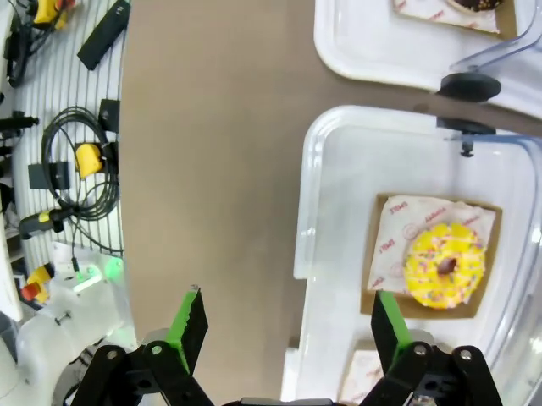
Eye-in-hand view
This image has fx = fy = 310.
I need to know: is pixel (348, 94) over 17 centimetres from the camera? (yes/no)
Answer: Yes.
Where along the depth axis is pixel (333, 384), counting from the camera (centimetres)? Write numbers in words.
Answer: Thirty-seven centimetres.
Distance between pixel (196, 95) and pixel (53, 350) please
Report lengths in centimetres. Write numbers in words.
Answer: Forty-eight centimetres.
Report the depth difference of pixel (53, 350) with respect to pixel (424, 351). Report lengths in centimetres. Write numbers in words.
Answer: Thirty-one centimetres.
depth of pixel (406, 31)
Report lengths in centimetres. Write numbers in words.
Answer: Twenty-six centimetres.
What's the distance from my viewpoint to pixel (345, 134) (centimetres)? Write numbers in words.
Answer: Twenty-nine centimetres.
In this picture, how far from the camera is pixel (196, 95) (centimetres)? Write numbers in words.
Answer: Thirty-two centimetres.
